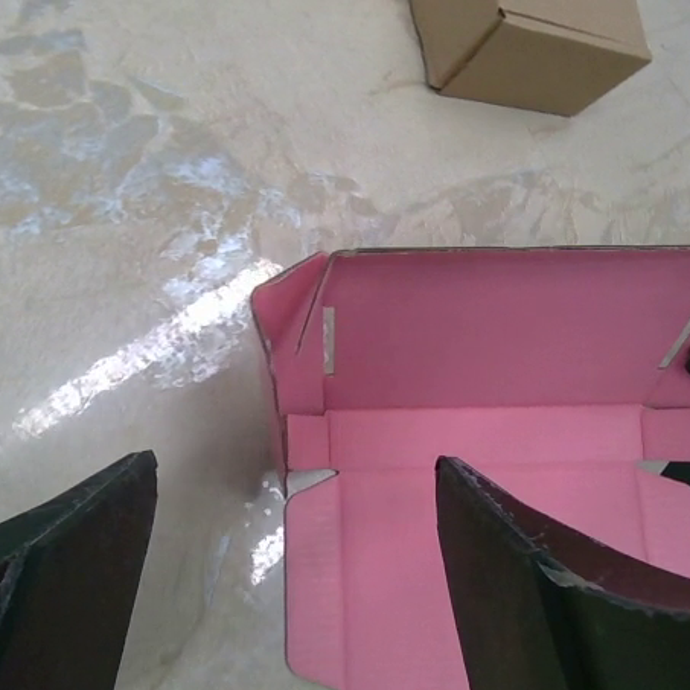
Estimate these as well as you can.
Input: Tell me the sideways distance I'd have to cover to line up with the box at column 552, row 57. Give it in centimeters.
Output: Right: 11.4 cm.
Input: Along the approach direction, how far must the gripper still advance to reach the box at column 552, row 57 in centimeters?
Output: 20.8 cm.
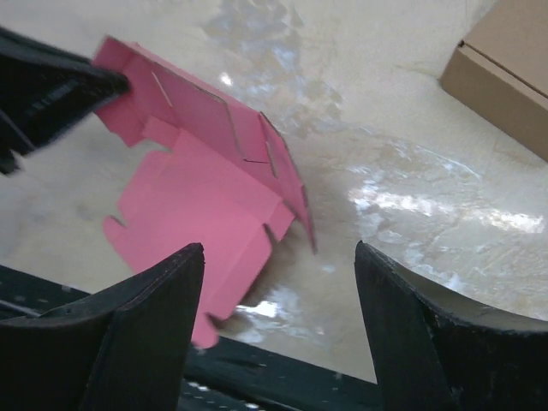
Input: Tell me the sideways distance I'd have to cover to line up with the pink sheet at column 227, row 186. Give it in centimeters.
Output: Left: 4.1 cm.
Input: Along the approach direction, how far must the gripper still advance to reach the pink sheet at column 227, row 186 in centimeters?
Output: 10.3 cm.
